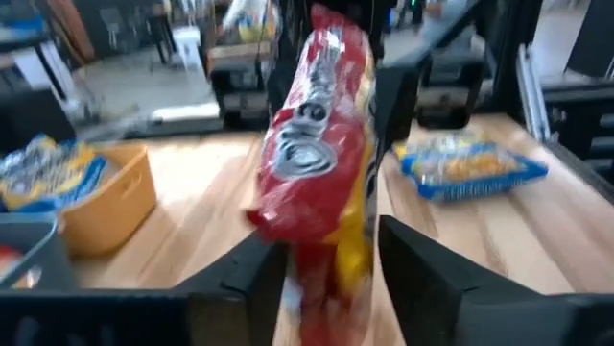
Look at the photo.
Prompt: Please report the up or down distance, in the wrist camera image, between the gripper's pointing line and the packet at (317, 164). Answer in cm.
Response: 3.3 cm up

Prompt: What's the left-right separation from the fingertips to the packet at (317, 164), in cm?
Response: 0.8 cm to the left

